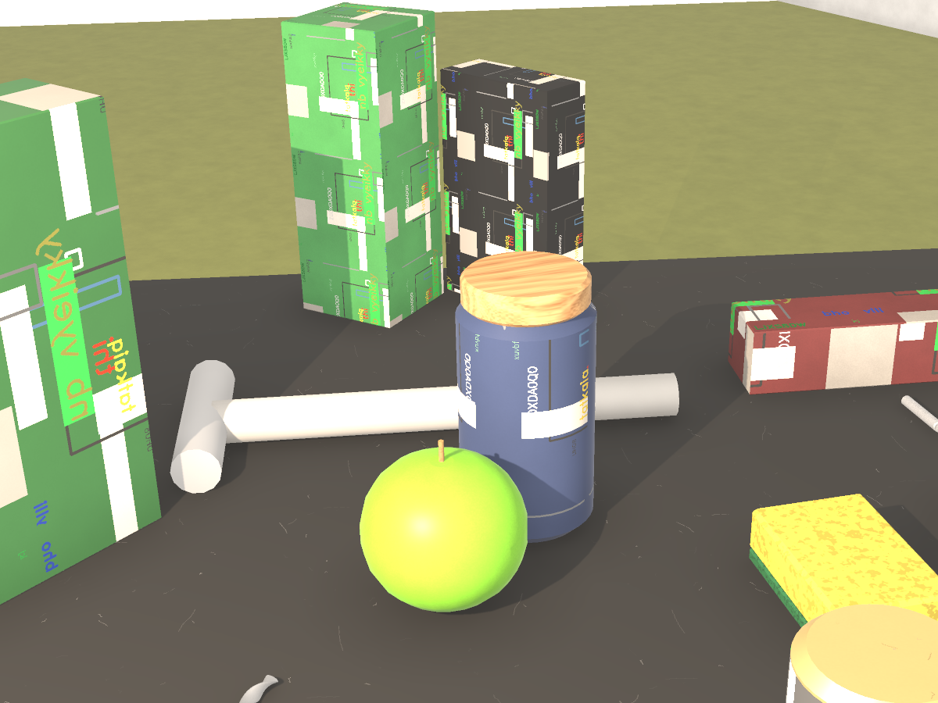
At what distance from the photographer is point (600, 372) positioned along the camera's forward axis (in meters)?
0.859

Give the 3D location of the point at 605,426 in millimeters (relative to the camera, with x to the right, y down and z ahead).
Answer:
(78, 43, 794)

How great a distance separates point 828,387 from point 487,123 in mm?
275

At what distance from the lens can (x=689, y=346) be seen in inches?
35.03

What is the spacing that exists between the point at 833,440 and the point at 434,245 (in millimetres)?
314

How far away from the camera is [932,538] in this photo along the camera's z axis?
2.237ft

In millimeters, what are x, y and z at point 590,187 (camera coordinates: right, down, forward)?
(280, -377, 3188)

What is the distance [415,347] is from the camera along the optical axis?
89.7 cm

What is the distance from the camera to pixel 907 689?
1.227 ft

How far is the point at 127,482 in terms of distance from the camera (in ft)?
2.266

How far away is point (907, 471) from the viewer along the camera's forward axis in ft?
2.431

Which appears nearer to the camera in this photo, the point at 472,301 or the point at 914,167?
the point at 472,301

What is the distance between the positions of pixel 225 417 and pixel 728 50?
387.2 cm

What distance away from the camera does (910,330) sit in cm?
81.9

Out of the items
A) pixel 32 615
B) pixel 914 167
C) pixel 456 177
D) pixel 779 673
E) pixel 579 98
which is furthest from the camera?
pixel 914 167

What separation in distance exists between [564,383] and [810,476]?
17.3 centimetres

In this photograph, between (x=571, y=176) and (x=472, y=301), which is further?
(x=571, y=176)
